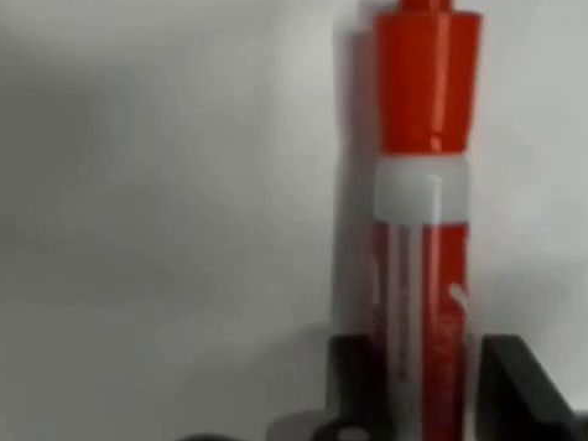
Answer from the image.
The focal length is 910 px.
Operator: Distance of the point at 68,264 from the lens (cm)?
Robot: Roughly 15.9 centimetres from the viewpoint.
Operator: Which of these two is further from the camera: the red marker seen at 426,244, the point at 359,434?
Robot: The more distant is the red marker seen at 426,244.
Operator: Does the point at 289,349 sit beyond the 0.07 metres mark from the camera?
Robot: Yes.
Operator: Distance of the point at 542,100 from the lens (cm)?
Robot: Around 17.3 centimetres.
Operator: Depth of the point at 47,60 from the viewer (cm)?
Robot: Roughly 15.3 centimetres from the viewpoint.
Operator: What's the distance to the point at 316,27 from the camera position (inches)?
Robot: Roughly 6.4 inches from the viewpoint.
